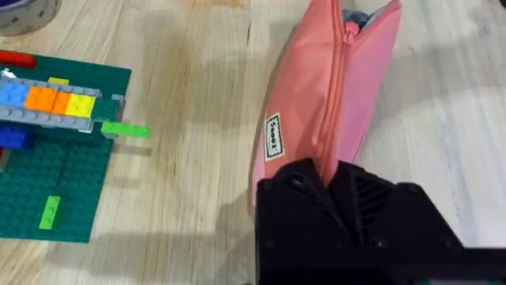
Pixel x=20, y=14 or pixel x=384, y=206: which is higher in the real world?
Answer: pixel x=384, y=206
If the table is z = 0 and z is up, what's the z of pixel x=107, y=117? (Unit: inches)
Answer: 2.2
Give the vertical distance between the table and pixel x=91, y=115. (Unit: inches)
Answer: 2.2
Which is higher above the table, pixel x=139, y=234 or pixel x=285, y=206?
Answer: pixel x=285, y=206
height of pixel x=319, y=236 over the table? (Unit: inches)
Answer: 6.0
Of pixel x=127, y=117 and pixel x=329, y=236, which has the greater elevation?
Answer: pixel x=329, y=236
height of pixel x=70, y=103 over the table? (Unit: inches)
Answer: 2.3
